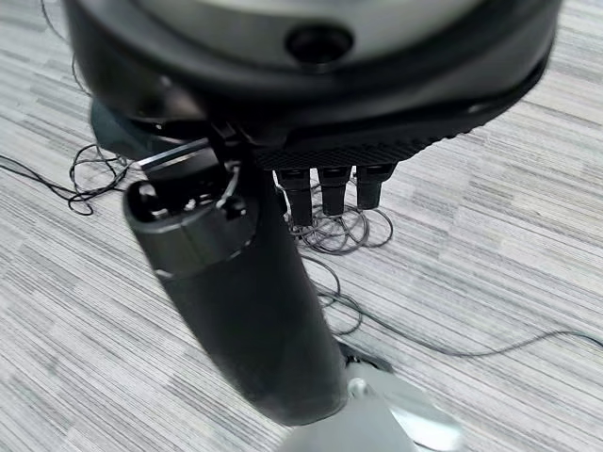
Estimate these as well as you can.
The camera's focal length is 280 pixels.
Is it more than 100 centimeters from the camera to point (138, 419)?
Nope.
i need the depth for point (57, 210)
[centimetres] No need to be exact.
85 centimeters.
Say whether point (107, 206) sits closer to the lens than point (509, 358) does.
Nope.
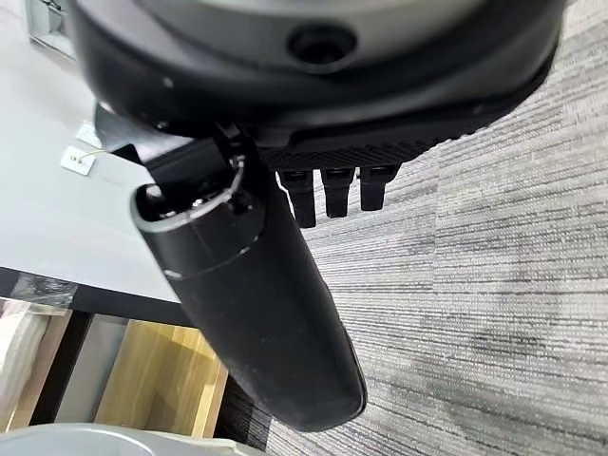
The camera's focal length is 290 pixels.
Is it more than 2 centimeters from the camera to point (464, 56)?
Yep.
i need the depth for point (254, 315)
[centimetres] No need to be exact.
7 centimeters.
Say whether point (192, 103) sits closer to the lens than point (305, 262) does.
Yep.
